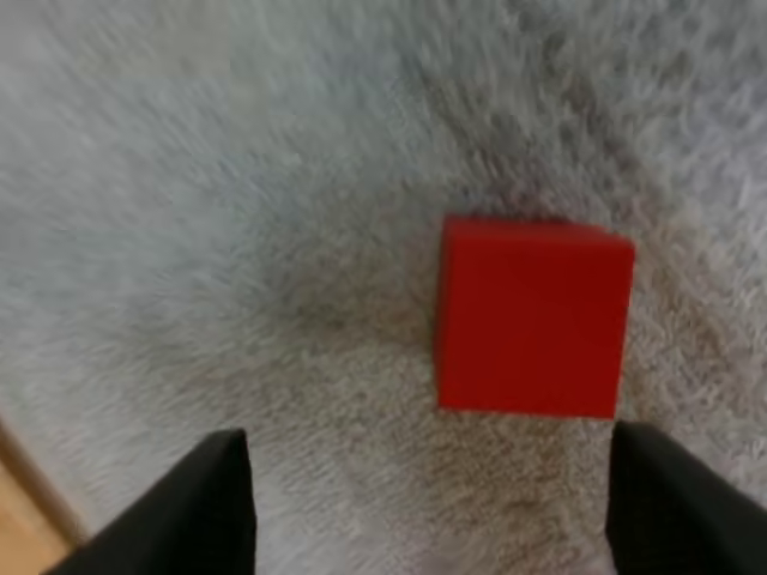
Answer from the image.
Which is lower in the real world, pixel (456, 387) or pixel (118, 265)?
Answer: pixel (118, 265)
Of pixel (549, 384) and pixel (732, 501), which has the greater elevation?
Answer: pixel (732, 501)
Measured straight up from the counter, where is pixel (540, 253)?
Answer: 3.5cm
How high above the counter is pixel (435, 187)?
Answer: 0.0cm
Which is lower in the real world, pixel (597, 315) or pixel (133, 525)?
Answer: pixel (597, 315)
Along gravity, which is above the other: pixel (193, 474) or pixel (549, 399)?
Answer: pixel (193, 474)
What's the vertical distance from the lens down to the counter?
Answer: 18.4cm
